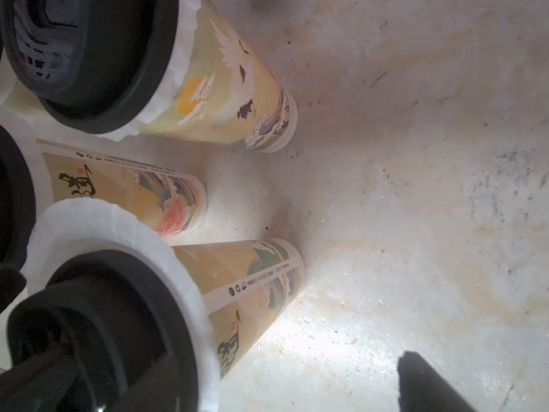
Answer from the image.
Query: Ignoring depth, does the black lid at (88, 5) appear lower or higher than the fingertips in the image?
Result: Higher
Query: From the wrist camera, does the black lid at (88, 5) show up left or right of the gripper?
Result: Left
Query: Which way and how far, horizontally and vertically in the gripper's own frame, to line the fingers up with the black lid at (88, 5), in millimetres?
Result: Left by 69 millimetres, up by 102 millimetres
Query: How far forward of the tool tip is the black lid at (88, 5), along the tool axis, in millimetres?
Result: Around 58 millimetres
